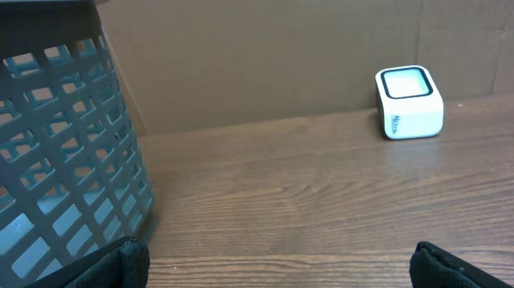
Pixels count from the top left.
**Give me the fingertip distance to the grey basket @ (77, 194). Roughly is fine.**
0.22 metres

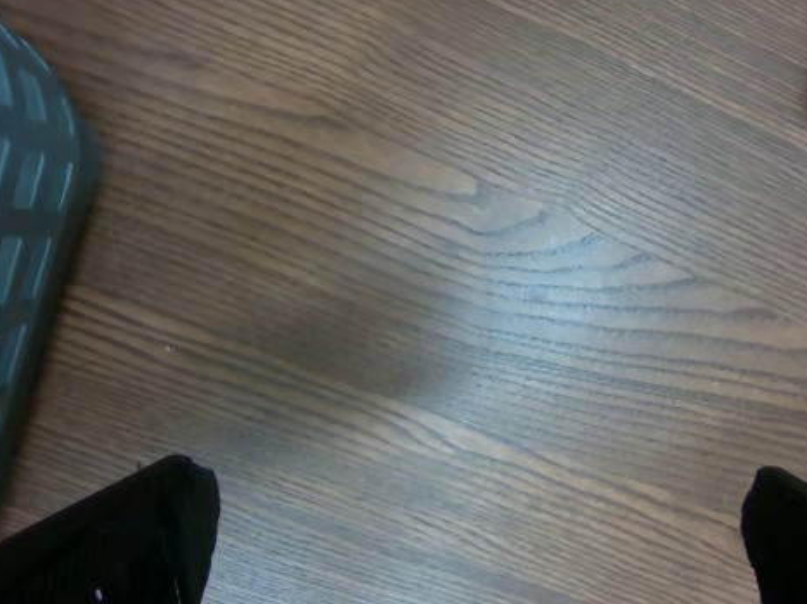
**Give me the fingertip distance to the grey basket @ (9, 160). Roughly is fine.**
0.19 metres

